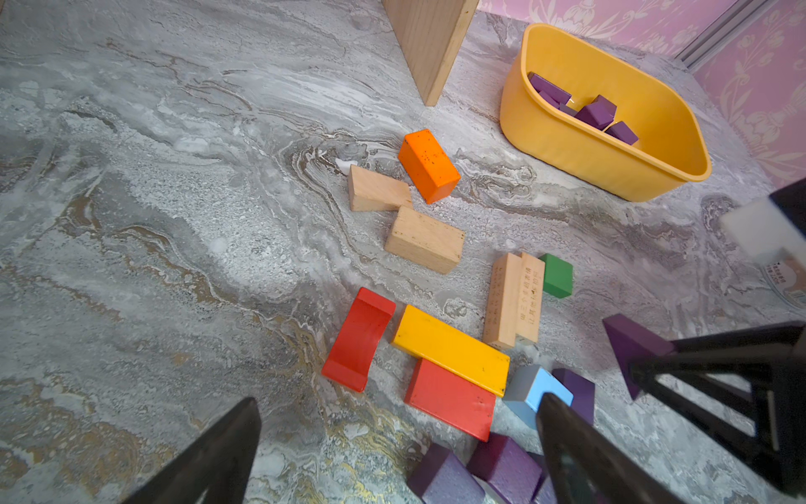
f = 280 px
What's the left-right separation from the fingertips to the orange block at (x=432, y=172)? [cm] right: 3.0 cm
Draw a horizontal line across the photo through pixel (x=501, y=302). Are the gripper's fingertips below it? yes
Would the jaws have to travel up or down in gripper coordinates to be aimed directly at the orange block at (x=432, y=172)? up
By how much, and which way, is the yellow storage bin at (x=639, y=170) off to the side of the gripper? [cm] right: 26.3 cm
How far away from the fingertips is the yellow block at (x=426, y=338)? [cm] 11.7 cm
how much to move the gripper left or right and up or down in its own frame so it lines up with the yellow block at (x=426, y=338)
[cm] right: 2.0 cm and down: 6.3 cm
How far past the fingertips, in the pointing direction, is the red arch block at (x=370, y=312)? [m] 0.096 m
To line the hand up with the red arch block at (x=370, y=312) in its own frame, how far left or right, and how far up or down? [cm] left: 2.0 cm and down: 4.0 cm
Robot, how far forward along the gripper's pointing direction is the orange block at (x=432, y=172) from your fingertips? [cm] 19.7 cm
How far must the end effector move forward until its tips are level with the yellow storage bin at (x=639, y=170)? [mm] 250 mm
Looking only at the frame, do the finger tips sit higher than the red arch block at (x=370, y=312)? no
